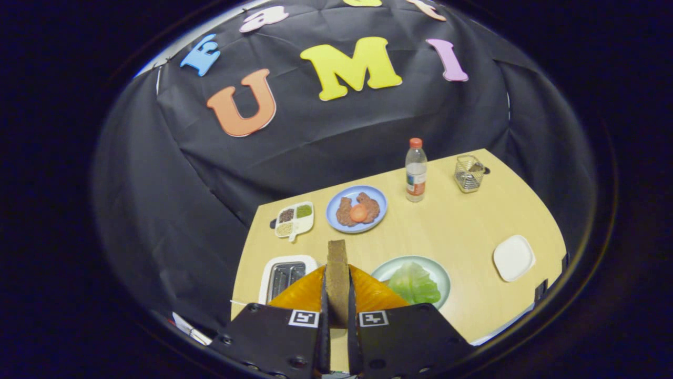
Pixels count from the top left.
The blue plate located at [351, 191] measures 8 inches across.
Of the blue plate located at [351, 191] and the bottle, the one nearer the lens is the bottle.
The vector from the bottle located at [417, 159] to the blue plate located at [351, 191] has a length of 11 inches.
